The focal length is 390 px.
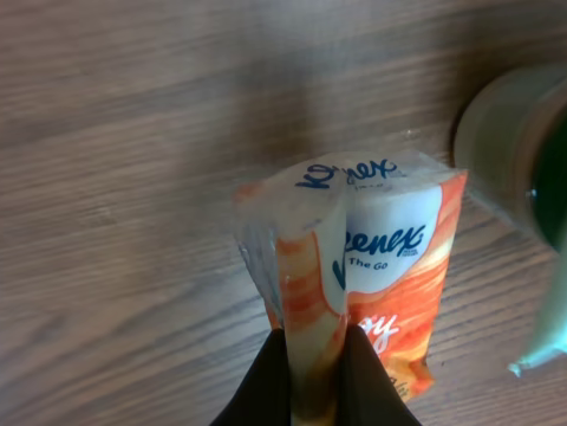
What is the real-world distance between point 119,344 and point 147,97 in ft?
0.42

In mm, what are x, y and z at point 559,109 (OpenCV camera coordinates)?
(83, -31, 110)

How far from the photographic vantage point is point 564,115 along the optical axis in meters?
0.11

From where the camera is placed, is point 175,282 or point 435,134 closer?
point 435,134

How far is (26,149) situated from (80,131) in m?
0.03

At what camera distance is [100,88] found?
0.16 meters

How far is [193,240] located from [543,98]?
0.501 feet

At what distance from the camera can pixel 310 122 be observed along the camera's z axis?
0.553ft

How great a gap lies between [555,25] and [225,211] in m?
0.17

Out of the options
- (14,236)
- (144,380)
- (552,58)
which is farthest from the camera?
(144,380)

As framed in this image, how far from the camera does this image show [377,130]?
0.17 m

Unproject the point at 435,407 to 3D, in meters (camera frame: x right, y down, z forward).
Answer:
(0.092, 0.118, 0.226)

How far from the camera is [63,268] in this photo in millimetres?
190

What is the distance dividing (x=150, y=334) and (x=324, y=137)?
13.4cm

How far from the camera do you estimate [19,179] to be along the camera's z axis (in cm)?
17.5

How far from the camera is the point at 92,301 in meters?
0.20

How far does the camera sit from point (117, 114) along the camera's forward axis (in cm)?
16.6

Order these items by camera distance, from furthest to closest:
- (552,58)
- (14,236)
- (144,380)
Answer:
(144,380) > (14,236) > (552,58)

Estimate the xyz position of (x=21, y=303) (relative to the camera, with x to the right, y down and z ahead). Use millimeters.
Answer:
(-128, 44, 195)

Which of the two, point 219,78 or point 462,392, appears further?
point 462,392

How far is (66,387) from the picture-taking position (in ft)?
0.70

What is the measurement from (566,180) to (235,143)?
0.406ft

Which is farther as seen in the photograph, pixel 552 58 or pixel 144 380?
pixel 144 380
